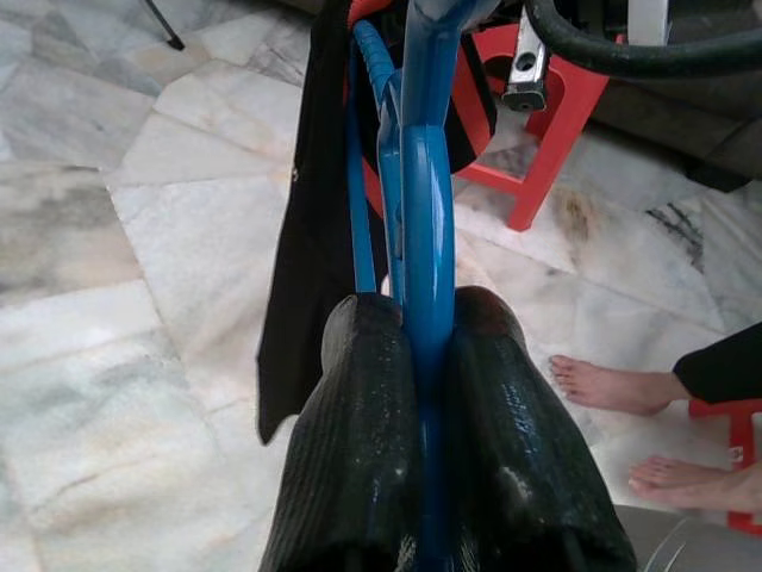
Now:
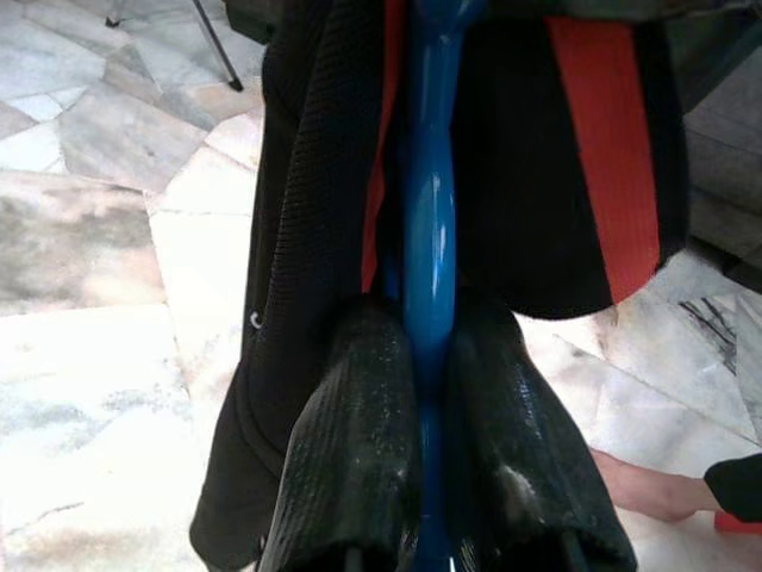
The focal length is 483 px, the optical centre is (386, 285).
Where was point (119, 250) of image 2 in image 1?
[86, 232]
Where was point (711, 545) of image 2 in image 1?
[686, 430]
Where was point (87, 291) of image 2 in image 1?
[61, 277]
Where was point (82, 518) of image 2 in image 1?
[99, 488]
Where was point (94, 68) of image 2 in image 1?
[21, 42]
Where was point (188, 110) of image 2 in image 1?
[130, 77]
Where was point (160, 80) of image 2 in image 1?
[94, 48]
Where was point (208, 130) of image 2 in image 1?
[155, 96]
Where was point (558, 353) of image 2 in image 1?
[533, 274]
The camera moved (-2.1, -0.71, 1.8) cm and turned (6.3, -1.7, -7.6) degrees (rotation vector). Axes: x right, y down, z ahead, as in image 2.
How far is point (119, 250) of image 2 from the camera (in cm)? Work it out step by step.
Match in image 1: (86, 232)
Lens distortion: small
Without the rotation = (86, 232) rotated by (-6.3, 1.7, 7.6) degrees = (114, 248)
Shift in x = 114 - 119 = -5 px, too small to triangulate
Depth by eye ≈ 93.8 cm
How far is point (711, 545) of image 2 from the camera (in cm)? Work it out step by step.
Match in image 1: (686, 430)
Lens distortion: small
Without the rotation = (686, 430) rotated by (-6.3, 1.7, 7.6) degrees = (694, 536)
Shift in x = 694 - 711 = -17 px
Pixels from centre = 694 - 386 = 308 px
Depth = (focal length * move right - pixels from centre * move ahead) / shift = (483 * (-2.1) - 308 * 1.8) / (-17) = (-1014.3 - 554.4) / (-17) = -1568.7 / (-17) = 92.3 cm
